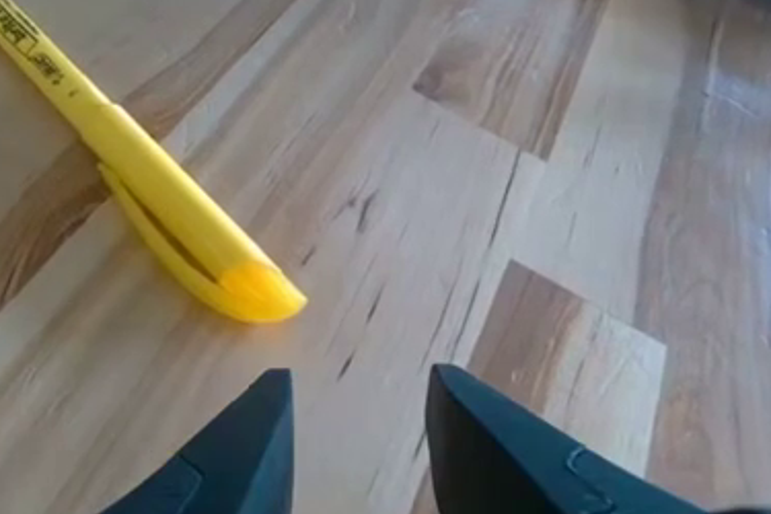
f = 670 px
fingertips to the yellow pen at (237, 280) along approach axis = 29 mm
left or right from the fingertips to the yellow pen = Left
